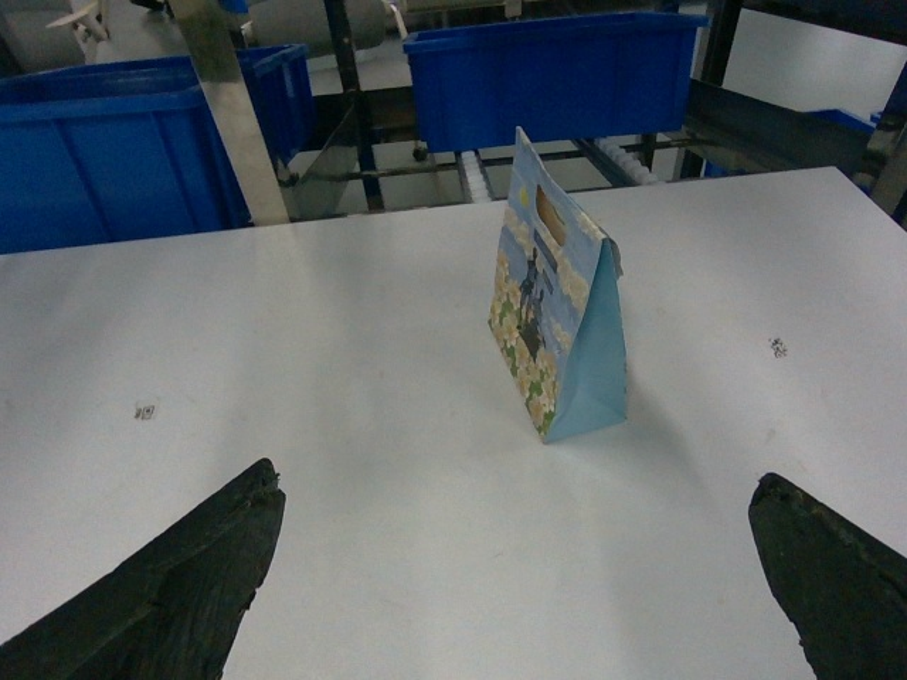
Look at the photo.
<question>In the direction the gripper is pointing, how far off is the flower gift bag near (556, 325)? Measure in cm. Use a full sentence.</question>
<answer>The forward distance from the fingertips along the gripper's axis to the flower gift bag near (556, 325) is 20.6 cm.</answer>
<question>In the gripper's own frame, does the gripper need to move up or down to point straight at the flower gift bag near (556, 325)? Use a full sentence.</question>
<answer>In the gripper's frame, the vertical direction toward the flower gift bag near (556, 325) is down.</answer>
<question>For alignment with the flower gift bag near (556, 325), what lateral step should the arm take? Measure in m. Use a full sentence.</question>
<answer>To be in line with the flower gift bag near (556, 325), the fingertips should slide 0.042 m to the right.</answer>
